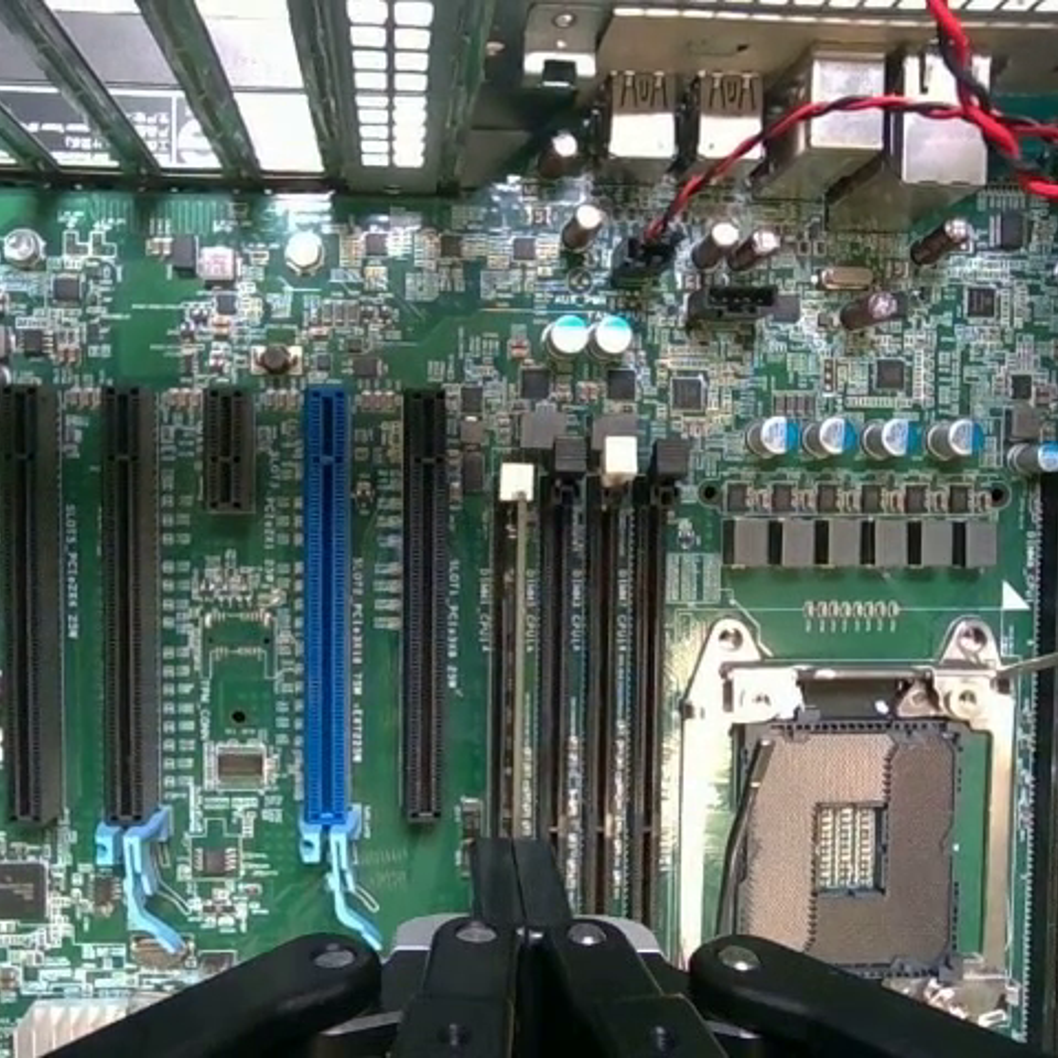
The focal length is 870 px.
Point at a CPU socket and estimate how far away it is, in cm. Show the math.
Pixel: (858, 829)
Endpoints: (737, 846), (951, 850)
Apparent size = sqrt((951 - 737)**2 + (850 - 846)**2) = 214 px
Real size ~ 5.0 cm
Distance = focal length * real size / apparent size = 870 * 5.0 / 214 = 20.3 cm
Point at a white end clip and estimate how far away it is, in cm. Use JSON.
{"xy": [516, 479], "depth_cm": 17.1}
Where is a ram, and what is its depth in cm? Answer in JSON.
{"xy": [508, 662], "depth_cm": 19.1}
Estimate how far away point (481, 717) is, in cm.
19.1
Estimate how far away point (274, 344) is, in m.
0.19
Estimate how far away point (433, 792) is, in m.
0.18
